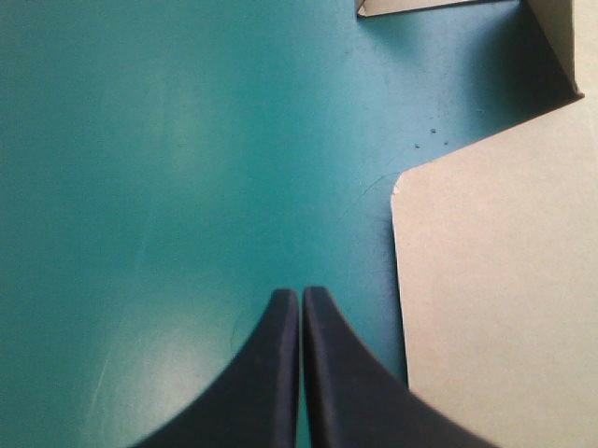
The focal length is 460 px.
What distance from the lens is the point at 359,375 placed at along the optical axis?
7.7 cm

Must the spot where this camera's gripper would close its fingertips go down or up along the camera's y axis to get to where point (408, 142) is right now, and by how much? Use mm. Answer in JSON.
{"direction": "up", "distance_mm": 67}

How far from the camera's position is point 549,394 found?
0.773 feet

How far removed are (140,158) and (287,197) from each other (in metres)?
0.11

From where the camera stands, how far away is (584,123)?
0.27 m

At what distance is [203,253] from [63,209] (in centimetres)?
10.5

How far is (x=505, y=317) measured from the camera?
248mm

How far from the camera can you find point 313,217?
0.921 feet

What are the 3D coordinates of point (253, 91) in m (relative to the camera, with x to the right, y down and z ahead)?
(-0.028, -0.074, 0.311)

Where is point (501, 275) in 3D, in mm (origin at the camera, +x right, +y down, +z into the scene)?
(112, 41, 254)

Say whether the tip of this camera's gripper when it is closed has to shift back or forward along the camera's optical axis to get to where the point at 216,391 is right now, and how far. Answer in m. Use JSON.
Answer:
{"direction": "back", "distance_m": 0.047}

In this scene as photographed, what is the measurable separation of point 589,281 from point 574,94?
106mm

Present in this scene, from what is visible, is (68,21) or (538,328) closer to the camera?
(538,328)

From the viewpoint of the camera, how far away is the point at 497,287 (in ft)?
0.83

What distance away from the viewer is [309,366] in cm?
9.3

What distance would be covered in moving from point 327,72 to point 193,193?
11.8 cm

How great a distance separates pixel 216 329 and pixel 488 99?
213 mm

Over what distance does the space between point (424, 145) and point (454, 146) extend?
0.056 feet

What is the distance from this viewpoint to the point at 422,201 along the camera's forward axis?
272mm

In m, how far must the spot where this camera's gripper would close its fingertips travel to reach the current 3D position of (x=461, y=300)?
0.16

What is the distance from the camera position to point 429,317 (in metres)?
0.26

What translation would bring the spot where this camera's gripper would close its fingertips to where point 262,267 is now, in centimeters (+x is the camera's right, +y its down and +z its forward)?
(-2.2, 0.9, 15.8)

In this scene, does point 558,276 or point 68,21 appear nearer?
point 558,276

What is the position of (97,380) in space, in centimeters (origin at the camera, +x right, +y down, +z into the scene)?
(-11.7, 10.7, 27.6)
